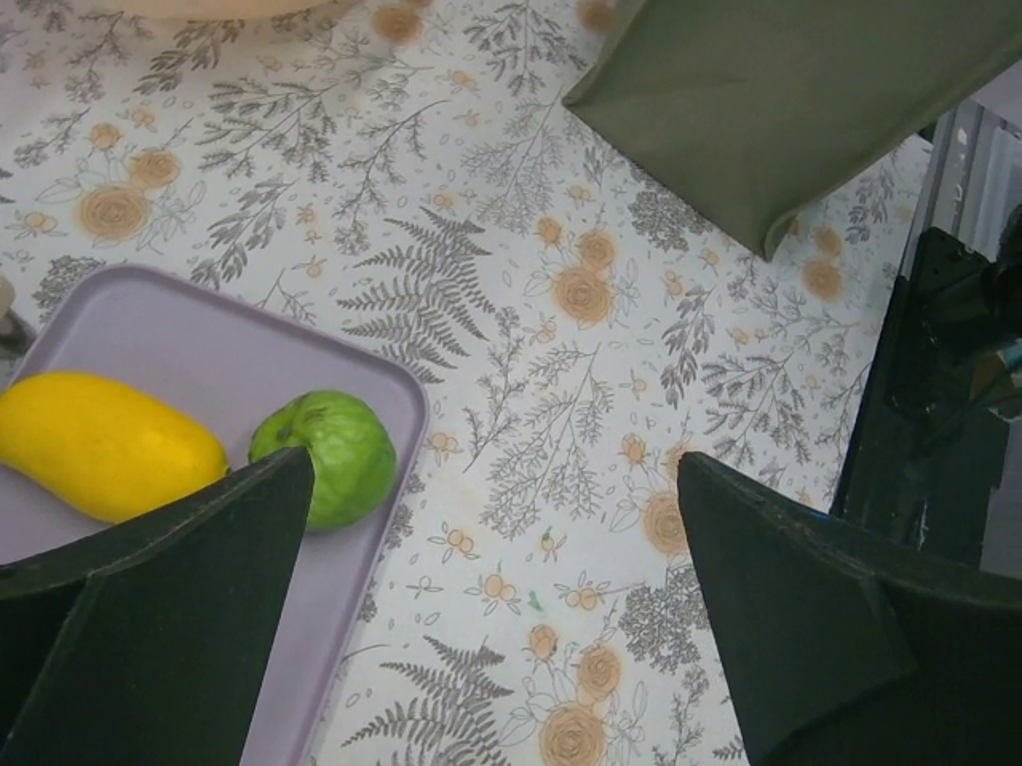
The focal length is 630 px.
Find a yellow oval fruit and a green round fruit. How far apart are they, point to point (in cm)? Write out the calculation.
Yellow oval fruit: at (104, 447), depth ≈ 29.5 cm
Green round fruit: at (331, 455), depth ≈ 30.4 cm
Offset in the image plane ≈ 10.7 cm
Depth offset = 30.4 - 29.5 = 0.9 cm
Distance = √(offset in the image plane² + depth offset²) = √(10.7² + 0.9²) = 10.7 cm
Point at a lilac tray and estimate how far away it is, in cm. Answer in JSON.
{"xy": [176, 343], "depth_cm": 37.1}
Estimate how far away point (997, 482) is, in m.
0.499
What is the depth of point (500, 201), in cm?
46.5
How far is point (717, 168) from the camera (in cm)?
47.3
